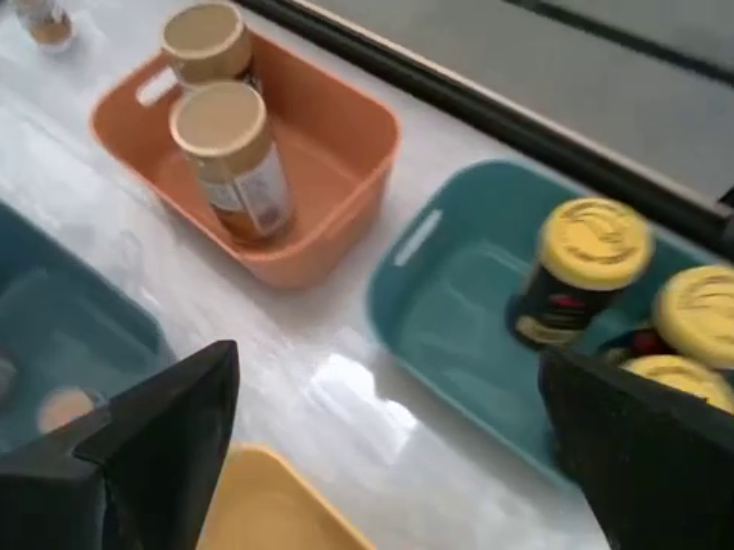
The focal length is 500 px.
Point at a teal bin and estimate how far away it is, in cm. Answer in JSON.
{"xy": [450, 275], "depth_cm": 36.0}
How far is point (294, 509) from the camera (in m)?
0.30
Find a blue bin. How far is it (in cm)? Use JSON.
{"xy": [11, 291], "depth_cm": 37.9}
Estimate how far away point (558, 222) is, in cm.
25.4
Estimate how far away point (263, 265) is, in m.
0.30
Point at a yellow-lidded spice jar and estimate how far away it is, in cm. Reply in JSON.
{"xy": [595, 236], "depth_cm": 24.7}
